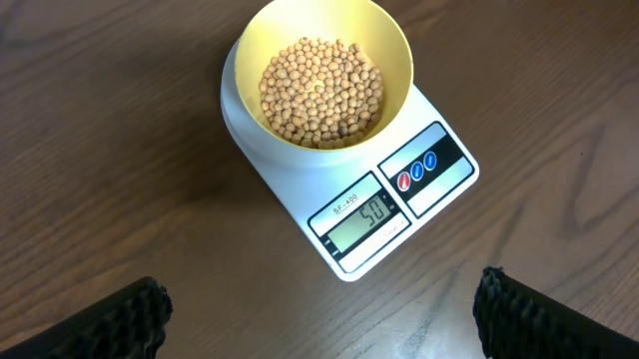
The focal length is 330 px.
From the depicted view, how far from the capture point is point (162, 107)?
0.969ft

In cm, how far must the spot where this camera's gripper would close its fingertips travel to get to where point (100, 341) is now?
5.4

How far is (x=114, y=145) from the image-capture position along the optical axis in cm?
28.7

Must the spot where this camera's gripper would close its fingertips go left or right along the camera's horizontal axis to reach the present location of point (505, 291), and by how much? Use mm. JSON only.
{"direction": "right", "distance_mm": 49}

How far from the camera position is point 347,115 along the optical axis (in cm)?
24.6

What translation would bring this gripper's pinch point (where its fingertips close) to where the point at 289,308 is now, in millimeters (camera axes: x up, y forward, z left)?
(-71, 168, 26)

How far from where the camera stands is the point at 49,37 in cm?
30.7

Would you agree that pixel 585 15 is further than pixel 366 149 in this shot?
Yes

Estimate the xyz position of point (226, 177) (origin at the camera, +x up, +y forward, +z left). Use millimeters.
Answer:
(3, 284, 84)

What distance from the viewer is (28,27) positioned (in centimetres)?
30.8

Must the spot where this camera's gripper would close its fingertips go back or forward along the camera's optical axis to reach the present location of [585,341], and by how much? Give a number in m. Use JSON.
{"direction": "back", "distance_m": 0.035}

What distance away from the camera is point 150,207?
27.7 centimetres

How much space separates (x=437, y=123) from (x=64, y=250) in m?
0.333

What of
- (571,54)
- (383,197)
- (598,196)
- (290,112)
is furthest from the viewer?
(571,54)

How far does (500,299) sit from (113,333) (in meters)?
0.097

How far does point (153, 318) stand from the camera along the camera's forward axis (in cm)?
8.9

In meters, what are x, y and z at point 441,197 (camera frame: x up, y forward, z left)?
(-0.015, 0.269, -0.099)

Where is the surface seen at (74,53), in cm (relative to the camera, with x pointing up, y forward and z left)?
(12.1, 30.4, 23.5)

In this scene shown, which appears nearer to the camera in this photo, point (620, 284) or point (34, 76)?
point (620, 284)

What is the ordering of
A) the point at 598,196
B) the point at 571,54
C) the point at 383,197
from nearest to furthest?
the point at 383,197, the point at 598,196, the point at 571,54

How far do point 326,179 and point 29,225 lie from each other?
0.836 feet

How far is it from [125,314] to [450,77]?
0.316m

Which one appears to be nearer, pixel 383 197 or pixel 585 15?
pixel 383 197

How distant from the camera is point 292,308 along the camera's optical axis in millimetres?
264

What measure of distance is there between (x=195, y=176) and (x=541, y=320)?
0.879ft

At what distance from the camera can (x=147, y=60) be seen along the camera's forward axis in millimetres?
304

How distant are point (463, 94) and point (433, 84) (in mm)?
30
